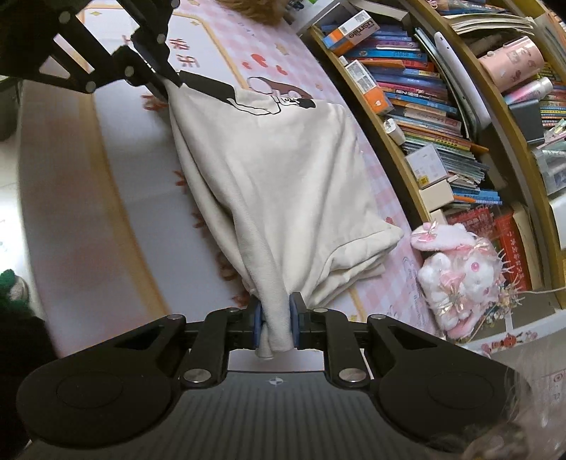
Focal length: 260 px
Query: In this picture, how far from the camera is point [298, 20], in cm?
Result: 53.7 cm.
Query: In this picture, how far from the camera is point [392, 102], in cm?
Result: 54.8 cm.
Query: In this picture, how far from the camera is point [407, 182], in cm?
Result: 51.7 cm.
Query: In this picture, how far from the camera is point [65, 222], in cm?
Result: 12.2 cm.
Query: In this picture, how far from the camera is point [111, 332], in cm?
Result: 12.2 cm.
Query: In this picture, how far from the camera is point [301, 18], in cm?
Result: 53.0 cm.
